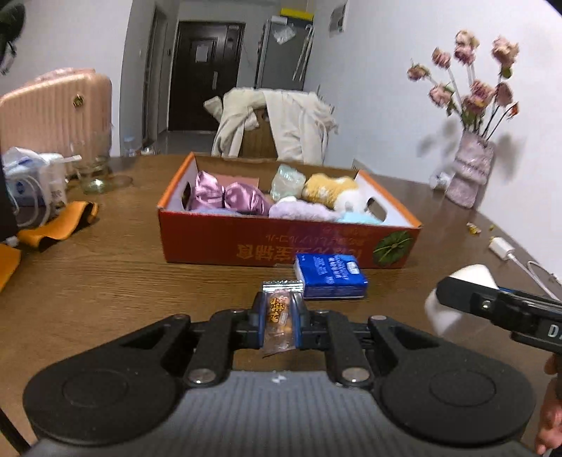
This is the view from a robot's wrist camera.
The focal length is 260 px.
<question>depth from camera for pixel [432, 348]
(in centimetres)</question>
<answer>It's roughly 7 cm from the lens.</answer>
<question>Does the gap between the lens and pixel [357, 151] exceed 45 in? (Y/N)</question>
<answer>Y</answer>
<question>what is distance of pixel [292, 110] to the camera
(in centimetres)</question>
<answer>The camera is 111 cm from pixel [292, 110].</answer>
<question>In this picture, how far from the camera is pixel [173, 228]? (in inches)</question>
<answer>Depth: 10 in.</answer>
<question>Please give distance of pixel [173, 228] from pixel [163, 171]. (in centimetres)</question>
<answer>Looks like 34 cm.</answer>
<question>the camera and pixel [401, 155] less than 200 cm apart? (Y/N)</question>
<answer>Y</answer>
